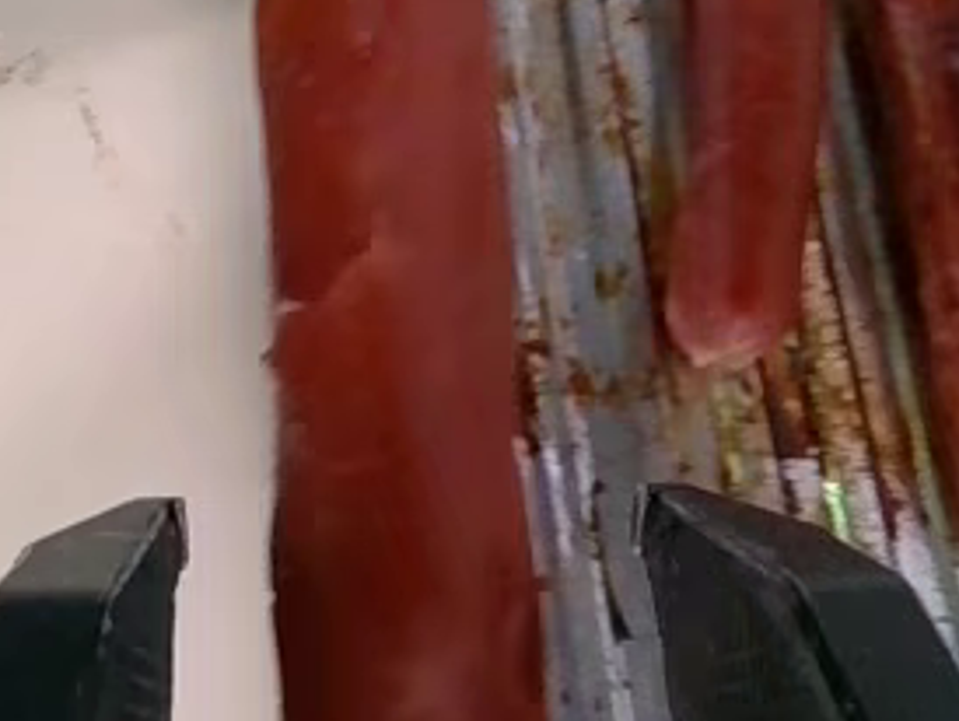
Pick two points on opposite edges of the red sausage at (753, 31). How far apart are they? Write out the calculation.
True size ≈ 1.8 cm
Endpoints: (689, 28), (825, 36)
Apparent size = √((825 - 689)² + (36 - 28)²) = 136 px
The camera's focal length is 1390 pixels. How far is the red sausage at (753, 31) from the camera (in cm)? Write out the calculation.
Depth = focal length × true size / apparent size = 1390 × 1.8 / 136 = 18.4 cm
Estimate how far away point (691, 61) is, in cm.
19.0
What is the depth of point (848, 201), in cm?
19.4
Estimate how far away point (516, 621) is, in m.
0.088
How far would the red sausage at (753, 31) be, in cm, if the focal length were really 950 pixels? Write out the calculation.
Depth = focal length × true size / apparent size = 950 × 1.8 / 136 = 12.6 cm
